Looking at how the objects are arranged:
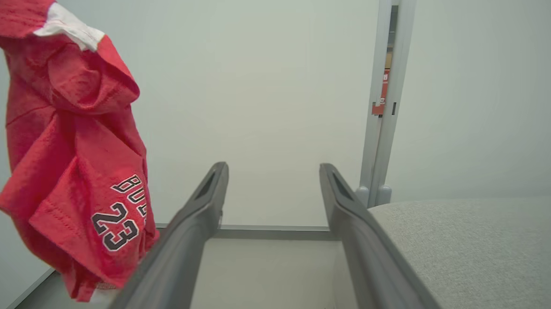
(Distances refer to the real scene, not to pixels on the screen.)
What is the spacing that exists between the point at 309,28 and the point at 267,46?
0.117 meters

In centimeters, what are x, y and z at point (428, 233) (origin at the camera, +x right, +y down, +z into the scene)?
(24.8, 12.8, 36.8)

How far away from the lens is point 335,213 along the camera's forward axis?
0.085 m

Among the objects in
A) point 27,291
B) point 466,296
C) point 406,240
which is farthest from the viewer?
point 27,291

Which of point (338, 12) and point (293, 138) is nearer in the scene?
point (338, 12)

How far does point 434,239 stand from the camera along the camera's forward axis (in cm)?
35.5

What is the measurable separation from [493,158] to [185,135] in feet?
3.165

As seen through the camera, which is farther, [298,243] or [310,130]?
[298,243]

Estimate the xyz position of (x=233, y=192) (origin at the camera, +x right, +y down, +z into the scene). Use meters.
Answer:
(-0.146, 0.134, 0.796)

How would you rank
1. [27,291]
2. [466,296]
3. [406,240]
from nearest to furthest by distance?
[466,296] < [406,240] < [27,291]

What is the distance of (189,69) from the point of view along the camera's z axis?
2.187ft

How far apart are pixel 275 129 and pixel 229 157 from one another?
0.585ft

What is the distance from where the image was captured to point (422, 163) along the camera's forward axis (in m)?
0.732

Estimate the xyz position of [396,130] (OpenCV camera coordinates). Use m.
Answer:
(0.361, -0.073, 0.702)

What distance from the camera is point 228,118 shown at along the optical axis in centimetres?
71.4

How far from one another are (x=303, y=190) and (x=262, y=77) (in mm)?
386

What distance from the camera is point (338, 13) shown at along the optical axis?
1.976 feet

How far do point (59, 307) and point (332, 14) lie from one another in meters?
1.145

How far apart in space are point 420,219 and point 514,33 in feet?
1.925

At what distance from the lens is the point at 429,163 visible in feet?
2.399

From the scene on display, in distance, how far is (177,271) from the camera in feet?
0.204

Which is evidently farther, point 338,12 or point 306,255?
point 306,255

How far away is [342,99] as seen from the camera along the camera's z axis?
0.682 meters
